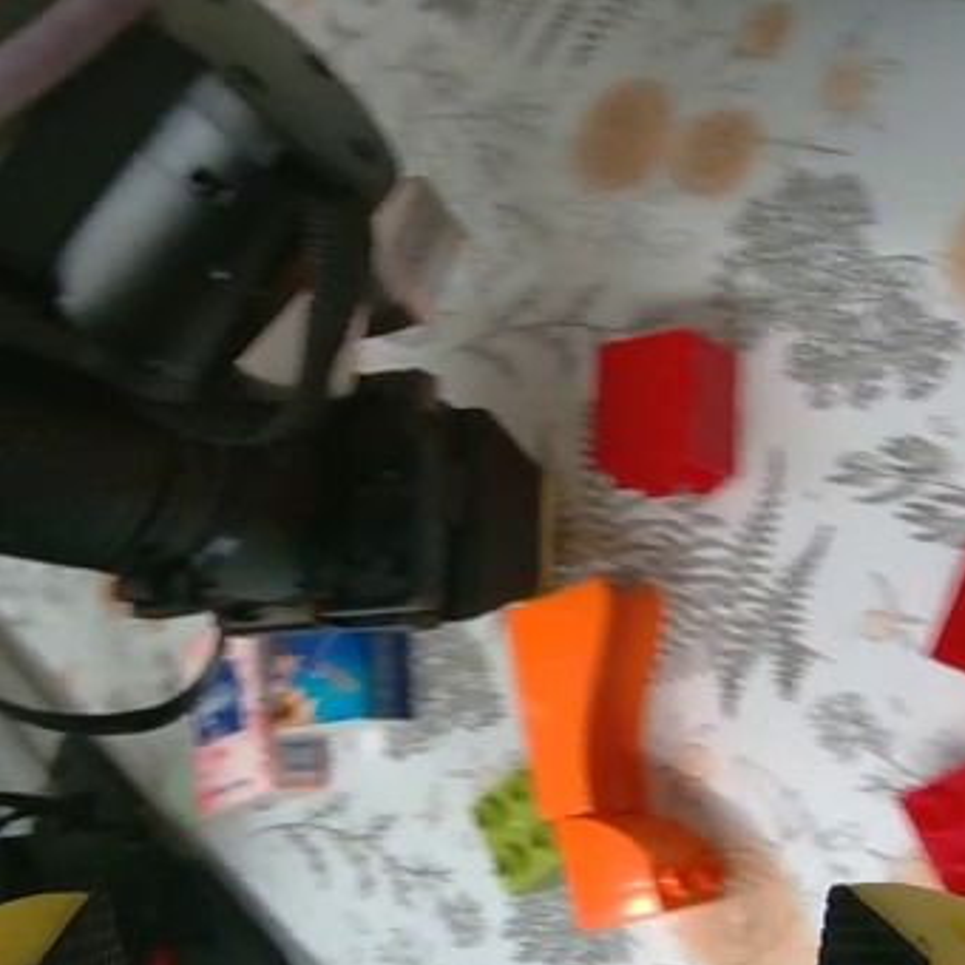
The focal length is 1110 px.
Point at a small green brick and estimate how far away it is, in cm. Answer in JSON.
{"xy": [523, 847], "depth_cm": 33.7}
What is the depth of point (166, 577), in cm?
26.1
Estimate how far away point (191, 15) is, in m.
0.176
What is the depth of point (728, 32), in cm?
35.3
